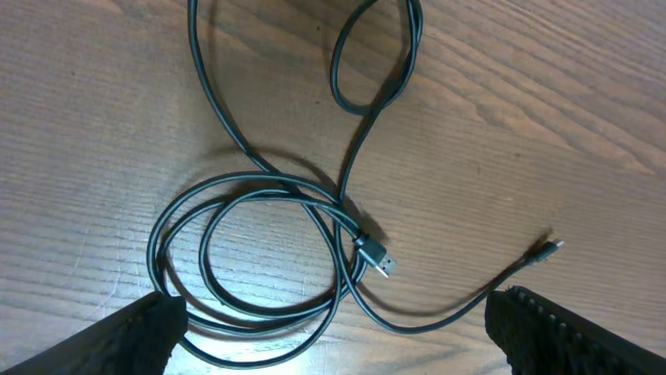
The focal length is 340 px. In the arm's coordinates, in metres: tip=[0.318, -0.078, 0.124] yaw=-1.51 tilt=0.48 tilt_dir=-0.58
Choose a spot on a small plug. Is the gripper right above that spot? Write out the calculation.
Small plug: pixel (373, 251)
Spot straight below the gripper: (274, 223)
Gap right in the picture ≈ 0.065 m
Gap up in the picture ≈ -0.020 m
Picture right, in the arm's axes = (cos(yaw), sin(yaw)) = (cos(-1.51), sin(-1.51)) = (0.061, -0.998)
Picture up, in the arm's axes = (-sin(yaw), cos(yaw)) = (0.998, 0.061)
Move = gap right × picture right + gap up × picture up = 0.065 × (0.061, -0.998) + (-0.020) × (0.998, 0.061) = (-0.016, -0.066) m
Goal = tip + move = (0.318, -0.078) + (-0.016, -0.066) = (0.302, -0.144) m
Distance to move = √((-0.016)² + (-0.066)²) = 0.068 m
Lined up (within 0.02 m)? 0.068 ≥ 0.02, so no
